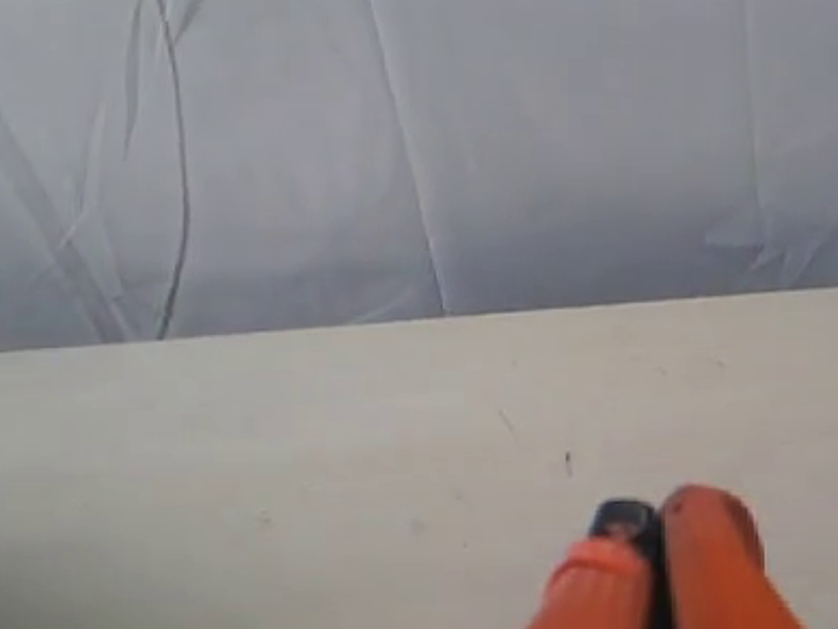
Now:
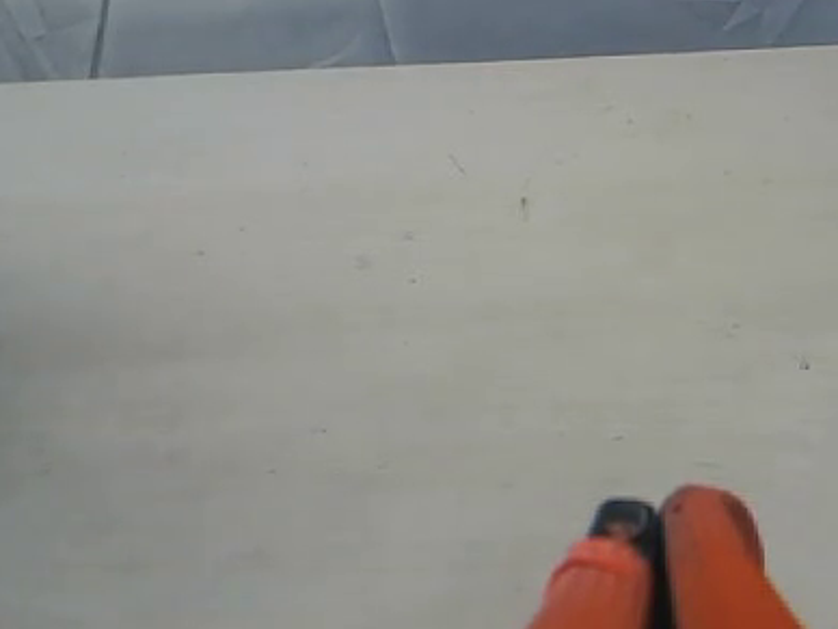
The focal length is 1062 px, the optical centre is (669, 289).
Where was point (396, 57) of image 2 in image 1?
[445, 308]
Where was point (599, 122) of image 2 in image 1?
[636, 372]
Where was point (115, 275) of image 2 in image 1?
[185, 543]
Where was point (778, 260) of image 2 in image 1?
[810, 515]
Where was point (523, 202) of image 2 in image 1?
[567, 457]
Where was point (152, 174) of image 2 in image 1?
[220, 436]
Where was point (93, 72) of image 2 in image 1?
[163, 330]
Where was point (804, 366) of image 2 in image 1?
out of view
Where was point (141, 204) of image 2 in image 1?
[210, 468]
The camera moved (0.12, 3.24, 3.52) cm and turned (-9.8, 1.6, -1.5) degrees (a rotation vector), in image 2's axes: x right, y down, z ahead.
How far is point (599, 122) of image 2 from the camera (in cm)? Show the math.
In image 1: (636, 372)
Lens distortion: small
With the camera's turn undone = (636, 372) rotated by (9.8, -1.6, 1.5) degrees = (606, 189)
Parallax in y = 189 − 122 = 67 px
Pixels from centre = 189 − 289 = -100 px
Depth = (focal length × move down − pixels from centre × move ahead) ÷ parallax = (1062 × 3.24 − (-100) × 3.52) ÷ 67 = (3440.88 − (-352)) ÷ 67 = 3792.88 ÷ 67 = 56.6 cm
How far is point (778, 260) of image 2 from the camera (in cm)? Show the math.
In image 1: (810, 515)
Lens distortion: small
With the camera's turn undone = (810, 515) rotated by (9.8, -1.6, 1.5) degrees = (774, 333)
Parallax in y = 333 − 260 = 73 px
Pixels from centre = 333 − 289 = 44 px
Depth = (focal length × move down − pixels from centre × move ahead) ÷ parallax = (1062 × 3.24 − 44 × 3.52) ÷ 73 = (3440.88 − 154.88) ÷ 73 = 3286 ÷ 73 = 45.0 cm
